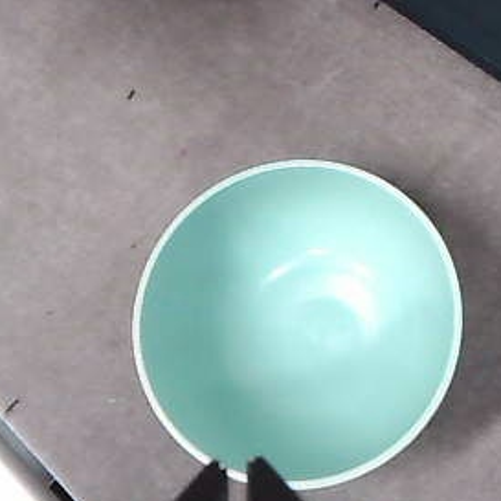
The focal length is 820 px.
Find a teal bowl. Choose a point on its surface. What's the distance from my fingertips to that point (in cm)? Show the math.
Where the fingertips would meet: at (239, 488), depth ≈ 12.3 cm
Teal bowl: at (298, 314), depth ≈ 34.5 cm
Forward = object depth - fingertip depth = 34.5 - 12.3 = 22.2 cm
Right of the fingertips ≈ 2.6 cm
Down from the fingertips ≈ -1.9 cm
Straight-line distance = √(forward² + right² + down²) = √(22.2² + 2.6² + (-1.9)²) = 22.4 cm
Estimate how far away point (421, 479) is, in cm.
32.3
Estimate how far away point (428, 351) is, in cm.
29.6
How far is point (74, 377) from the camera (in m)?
0.374
